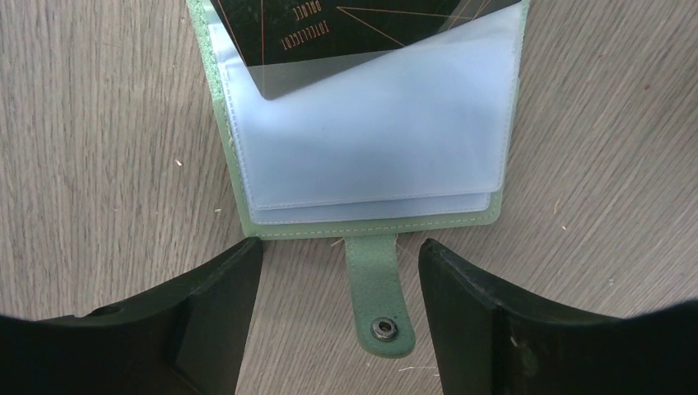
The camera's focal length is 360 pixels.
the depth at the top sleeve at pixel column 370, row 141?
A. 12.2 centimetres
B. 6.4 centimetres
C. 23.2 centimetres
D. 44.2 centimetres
A.

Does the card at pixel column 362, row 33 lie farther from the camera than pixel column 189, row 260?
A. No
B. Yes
A.

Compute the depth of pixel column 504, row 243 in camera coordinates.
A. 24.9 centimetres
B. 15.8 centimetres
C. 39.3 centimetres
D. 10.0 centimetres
B.

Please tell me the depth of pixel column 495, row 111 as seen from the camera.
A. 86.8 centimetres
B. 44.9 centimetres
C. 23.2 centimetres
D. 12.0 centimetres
D.

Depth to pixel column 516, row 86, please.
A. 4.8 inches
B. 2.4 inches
A.

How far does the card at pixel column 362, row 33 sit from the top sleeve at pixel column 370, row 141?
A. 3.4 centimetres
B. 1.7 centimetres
A.

